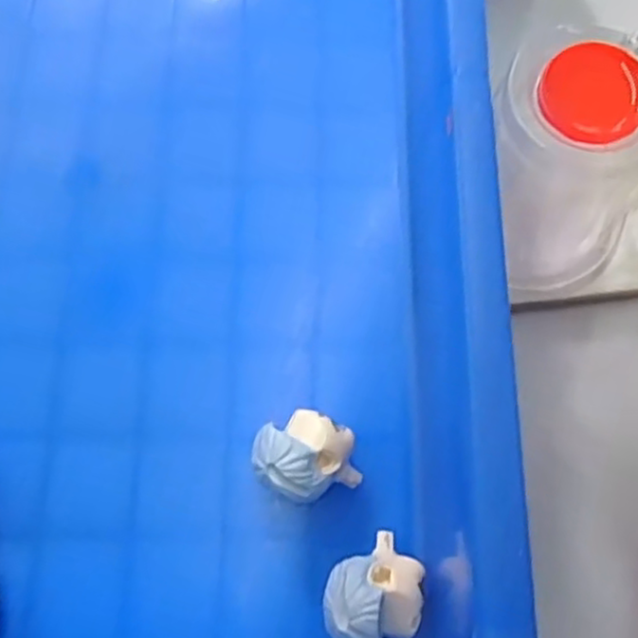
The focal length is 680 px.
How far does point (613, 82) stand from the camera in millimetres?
158

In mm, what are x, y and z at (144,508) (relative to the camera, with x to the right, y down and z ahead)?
(-51, 54, 200)

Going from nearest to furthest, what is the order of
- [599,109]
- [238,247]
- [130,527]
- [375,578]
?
[599,109], [375,578], [130,527], [238,247]

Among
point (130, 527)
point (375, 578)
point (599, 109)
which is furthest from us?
point (130, 527)

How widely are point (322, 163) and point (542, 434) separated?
0.110 m

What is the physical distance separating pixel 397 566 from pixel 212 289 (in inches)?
3.86

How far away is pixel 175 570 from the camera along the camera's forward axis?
19.5cm

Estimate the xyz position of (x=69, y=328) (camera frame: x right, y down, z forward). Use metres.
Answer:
(-0.078, 0.002, 0.212)

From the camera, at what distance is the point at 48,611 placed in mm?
194

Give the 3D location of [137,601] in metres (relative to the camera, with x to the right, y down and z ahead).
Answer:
(-0.050, 0.078, 0.193)

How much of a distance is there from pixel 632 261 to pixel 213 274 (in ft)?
0.430

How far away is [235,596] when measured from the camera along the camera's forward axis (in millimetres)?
191

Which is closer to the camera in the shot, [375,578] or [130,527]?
[375,578]

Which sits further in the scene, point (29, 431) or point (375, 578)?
point (29, 431)

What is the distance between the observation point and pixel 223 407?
8.15 inches

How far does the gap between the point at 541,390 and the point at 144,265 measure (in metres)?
0.130

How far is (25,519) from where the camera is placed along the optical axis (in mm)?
199

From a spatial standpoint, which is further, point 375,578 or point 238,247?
point 238,247

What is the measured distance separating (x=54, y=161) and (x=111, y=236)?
0.035 metres

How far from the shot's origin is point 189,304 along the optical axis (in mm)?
215

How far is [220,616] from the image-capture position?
0.625 feet

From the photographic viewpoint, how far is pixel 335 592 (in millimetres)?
176

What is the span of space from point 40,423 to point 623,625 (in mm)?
176
